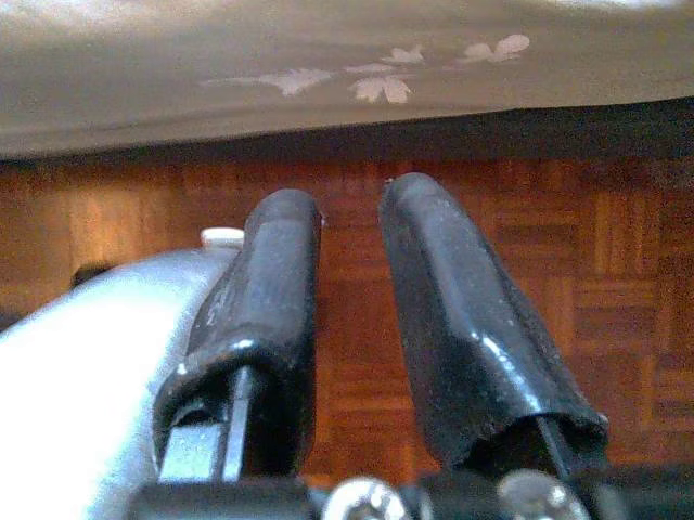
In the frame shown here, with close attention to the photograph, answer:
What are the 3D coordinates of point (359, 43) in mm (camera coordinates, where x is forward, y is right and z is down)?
(309, 12, -152)

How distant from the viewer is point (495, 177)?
0.676m

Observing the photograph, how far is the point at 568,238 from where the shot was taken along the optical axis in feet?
2.316

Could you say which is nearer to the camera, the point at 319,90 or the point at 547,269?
the point at 319,90

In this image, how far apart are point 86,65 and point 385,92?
9.13 inches

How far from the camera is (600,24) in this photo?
0.973ft

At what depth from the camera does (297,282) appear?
0.064 metres

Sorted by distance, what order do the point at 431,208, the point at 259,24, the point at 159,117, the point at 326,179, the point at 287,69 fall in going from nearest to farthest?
the point at 431,208
the point at 259,24
the point at 287,69
the point at 159,117
the point at 326,179

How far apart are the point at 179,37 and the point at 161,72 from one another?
0.149 ft

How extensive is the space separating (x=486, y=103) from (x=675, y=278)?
1.881 ft

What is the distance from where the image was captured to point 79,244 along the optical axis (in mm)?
663

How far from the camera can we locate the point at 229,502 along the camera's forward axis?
0.160ft

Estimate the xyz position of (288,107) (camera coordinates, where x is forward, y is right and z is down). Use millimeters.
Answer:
(403, -49, -139)

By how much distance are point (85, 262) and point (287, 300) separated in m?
0.720

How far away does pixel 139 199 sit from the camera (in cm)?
65.5

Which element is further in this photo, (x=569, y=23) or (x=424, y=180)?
(x=569, y=23)

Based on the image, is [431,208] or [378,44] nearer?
[431,208]

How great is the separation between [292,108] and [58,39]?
18.2 centimetres

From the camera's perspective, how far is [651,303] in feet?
2.410

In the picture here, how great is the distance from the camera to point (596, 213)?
70.4 cm

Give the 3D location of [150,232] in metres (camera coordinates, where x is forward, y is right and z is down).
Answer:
(0.664, -0.292, -0.039)

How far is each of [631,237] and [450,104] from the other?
503mm

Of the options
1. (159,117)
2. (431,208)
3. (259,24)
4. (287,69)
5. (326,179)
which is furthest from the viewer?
(326,179)
